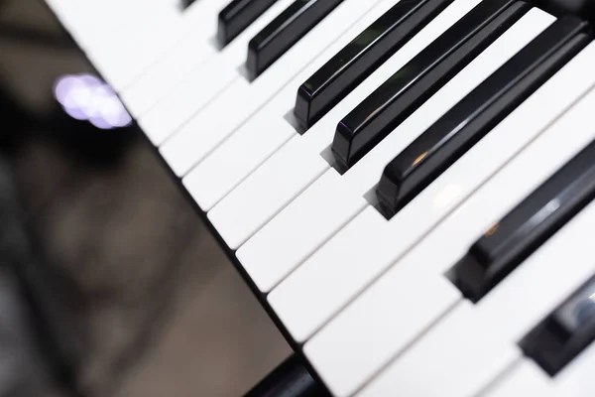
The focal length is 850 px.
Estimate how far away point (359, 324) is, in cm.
24.9
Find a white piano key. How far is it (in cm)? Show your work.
Pixel: (368, 172)
Endpoints: (249, 273), (546, 14)
Span in the image = √((546 - 249)² + (273 - 14)²) = 394 px
Actual span ≈ 12.5 cm
Depth = focal length · actual span / span in the image = 850 · 12.5 / 394 = 27.0 cm
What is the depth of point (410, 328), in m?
0.242
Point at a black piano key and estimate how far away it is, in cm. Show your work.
Pixel: (478, 112)
Endpoints: (379, 201), (585, 23)
Span in the image = √((585 - 379)² + (201 - 23)²) = 272 px
Actual span ≈ 8.3 cm
Depth = focal length · actual span / span in the image = 850 · 8.3 / 272 = 25.9 cm
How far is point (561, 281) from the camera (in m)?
0.233
